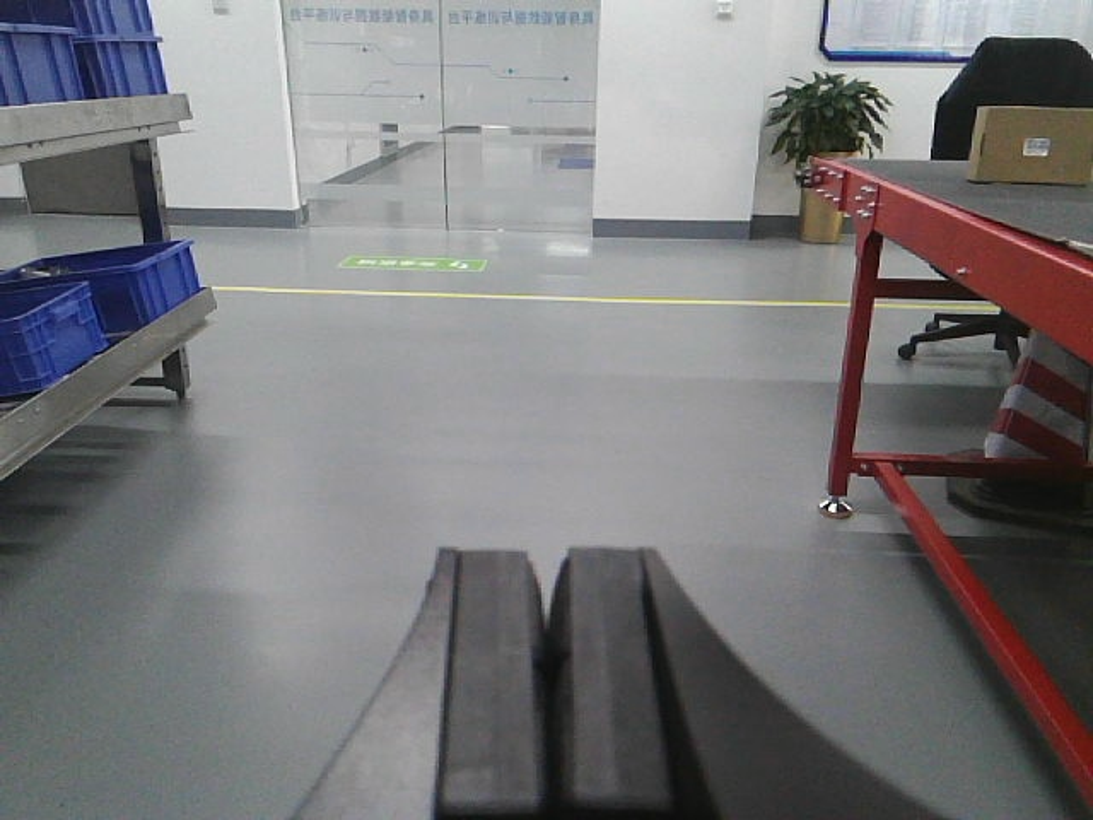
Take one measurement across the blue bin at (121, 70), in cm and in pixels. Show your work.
True span ≈ 13.6 cm
Endpoints: (119, 36), (123, 96)
Apparent span = √((123 − 119)² + (96 − 36)²) = 60 px
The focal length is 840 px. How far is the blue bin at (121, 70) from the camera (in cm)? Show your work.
Distance = focal length × true span / apparent span = 840 × 13.6 / 60 = 190.4 cm
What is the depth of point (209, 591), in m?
1.695
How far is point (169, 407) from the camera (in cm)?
257.7
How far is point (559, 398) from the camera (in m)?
2.636
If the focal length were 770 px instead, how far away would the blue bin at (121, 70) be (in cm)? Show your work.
Distance = focal length × true span / apparent span = 770 × 13.6 / 60 = 174.5 cm
